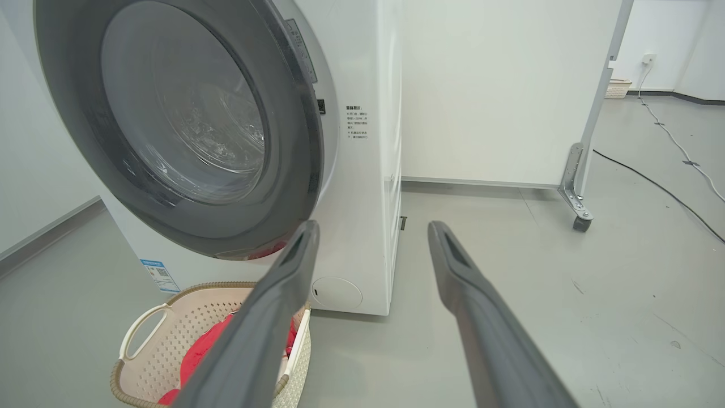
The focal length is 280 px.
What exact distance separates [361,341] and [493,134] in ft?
2.505

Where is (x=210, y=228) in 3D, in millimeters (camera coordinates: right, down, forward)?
(-263, 43, 484)

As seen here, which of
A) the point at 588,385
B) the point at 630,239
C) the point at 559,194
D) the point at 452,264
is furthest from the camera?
the point at 559,194

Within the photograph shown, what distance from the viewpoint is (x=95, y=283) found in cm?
77.3

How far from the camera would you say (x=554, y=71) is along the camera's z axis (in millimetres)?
785

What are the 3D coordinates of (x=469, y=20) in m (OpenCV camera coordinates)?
(0.301, -0.514, 0.762)

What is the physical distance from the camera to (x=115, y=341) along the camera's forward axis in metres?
0.610

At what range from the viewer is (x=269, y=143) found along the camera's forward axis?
0.372 meters

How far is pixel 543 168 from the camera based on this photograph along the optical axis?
3.110 ft

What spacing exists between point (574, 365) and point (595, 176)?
99.4cm

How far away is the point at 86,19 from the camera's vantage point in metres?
0.355

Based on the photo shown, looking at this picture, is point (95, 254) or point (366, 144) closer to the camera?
point (366, 144)

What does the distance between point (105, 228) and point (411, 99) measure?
1223mm

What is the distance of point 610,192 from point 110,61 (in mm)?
1528

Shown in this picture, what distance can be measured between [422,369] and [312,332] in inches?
9.35

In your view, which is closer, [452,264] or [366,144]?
[452,264]

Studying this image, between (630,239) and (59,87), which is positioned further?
(630,239)

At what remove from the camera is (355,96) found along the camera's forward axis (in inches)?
14.28

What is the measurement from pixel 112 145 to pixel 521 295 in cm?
90.2

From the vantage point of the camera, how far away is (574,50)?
0.745m

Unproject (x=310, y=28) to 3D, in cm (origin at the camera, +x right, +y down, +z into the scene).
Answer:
(-6.2, -21.4, 33.4)

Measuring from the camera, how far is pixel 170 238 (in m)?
0.504

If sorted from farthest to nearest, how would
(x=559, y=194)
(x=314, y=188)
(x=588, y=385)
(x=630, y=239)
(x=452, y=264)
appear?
1. (x=559, y=194)
2. (x=630, y=239)
3. (x=588, y=385)
4. (x=314, y=188)
5. (x=452, y=264)
